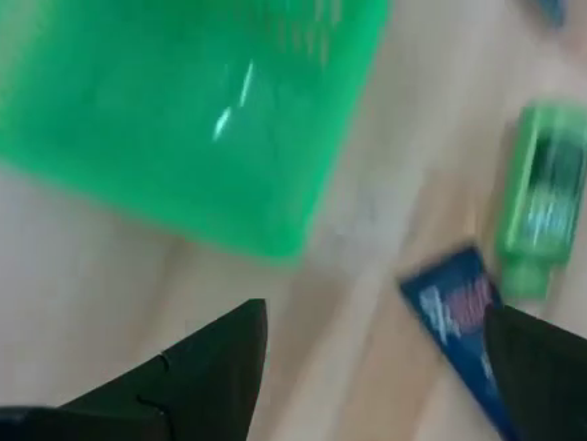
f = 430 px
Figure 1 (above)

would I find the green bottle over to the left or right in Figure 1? Right.
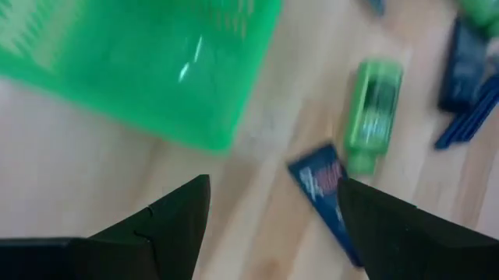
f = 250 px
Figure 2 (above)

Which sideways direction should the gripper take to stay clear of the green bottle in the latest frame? Left.
